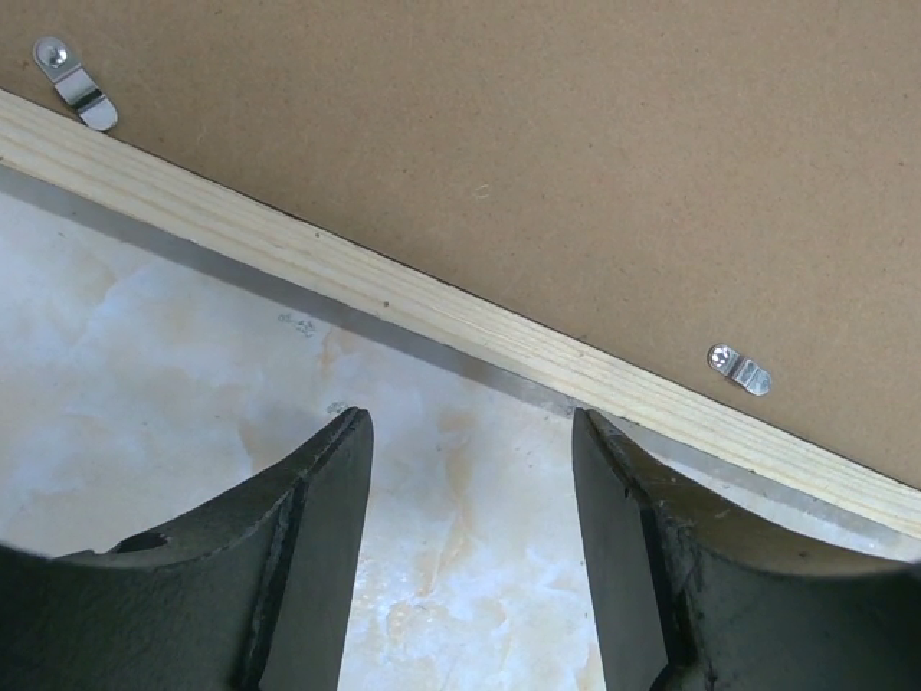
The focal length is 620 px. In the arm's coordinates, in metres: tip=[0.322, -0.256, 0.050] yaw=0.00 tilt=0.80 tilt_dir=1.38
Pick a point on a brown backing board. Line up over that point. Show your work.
Brown backing board: at (759, 179)
Going straight down, the gripper lands at: (448, 401)
Gap right in the picture ≈ 0.092 m
Gap up in the picture ≈ 0.066 m
Picture right, in the arm's axes = (cos(yaw), sin(yaw)) = (cos(0.00), sin(0.00)) = (1.000, 0.000)
Picture up, in the arm's axes = (-sin(yaw), cos(yaw)) = (0.000, 1.000)
Move = gap right × picture right + gap up × picture up = 0.092 × (1.000, 0.000) + 0.066 × (0.000, 1.000) = (0.092, 0.066) m
Goal = tip + move = (0.322, -0.256) + (0.092, 0.066) = (0.414, -0.190) m
Distance to move = √(0.092² + 0.066²) = 0.113 m
Lined up already (within 0.02 m)? 0.113 ≥ 0.02, so no
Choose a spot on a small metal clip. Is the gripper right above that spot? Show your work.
Small metal clip: at (55, 58)
Going straight down, the gripper lands at: (448, 401)
Gap right in the picture ≈ -0.094 m
Gap up in the picture ≈ 0.086 m
Picture right, in the arm's axes = (cos(yaw), sin(yaw)) = (cos(0.00), sin(0.00)) = (1.000, 0.000)
Picture up, in the arm's axes = (-sin(yaw), cos(yaw)) = (0.000, 1.000)
Move = gap right × picture right + gap up × picture up = -0.094 × (1.000, 0.000) + 0.086 × (0.000, 1.000) = (-0.094, 0.086) m
Goal = tip + move = (0.322, -0.256) + (-0.094, 0.086) = (0.228, -0.170) m
Distance to move = √((-0.094)² + 0.086²) = 0.127 m
Lined up (within 0.02 m)? 0.127 ≥ 0.02, so no
